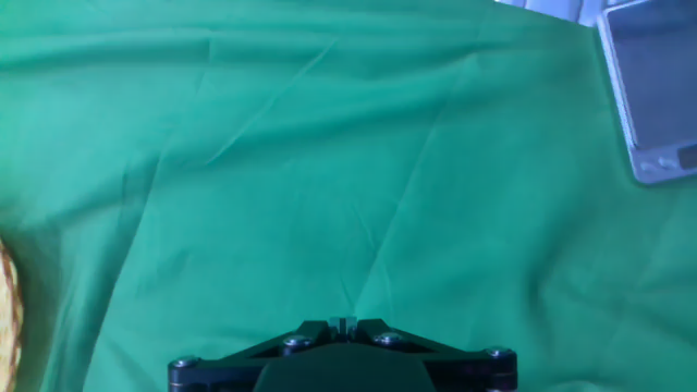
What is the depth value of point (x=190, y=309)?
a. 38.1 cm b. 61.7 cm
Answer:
a.
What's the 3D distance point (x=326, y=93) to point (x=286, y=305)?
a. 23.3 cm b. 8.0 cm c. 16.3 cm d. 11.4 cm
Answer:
c.
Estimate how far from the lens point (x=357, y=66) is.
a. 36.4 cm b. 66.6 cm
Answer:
a.
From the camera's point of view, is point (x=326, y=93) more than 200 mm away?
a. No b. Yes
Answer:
b.
